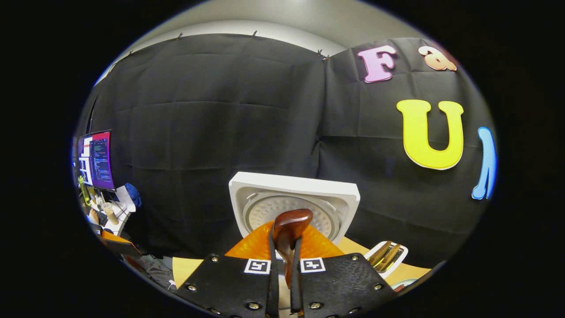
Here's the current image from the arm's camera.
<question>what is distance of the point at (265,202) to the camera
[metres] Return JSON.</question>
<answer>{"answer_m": 0.173}</answer>
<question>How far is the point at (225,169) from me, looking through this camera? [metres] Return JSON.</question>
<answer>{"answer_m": 0.684}</answer>
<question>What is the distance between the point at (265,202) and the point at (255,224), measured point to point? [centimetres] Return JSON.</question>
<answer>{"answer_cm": 5.3}</answer>
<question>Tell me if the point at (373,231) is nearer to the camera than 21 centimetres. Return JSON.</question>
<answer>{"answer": false}</answer>
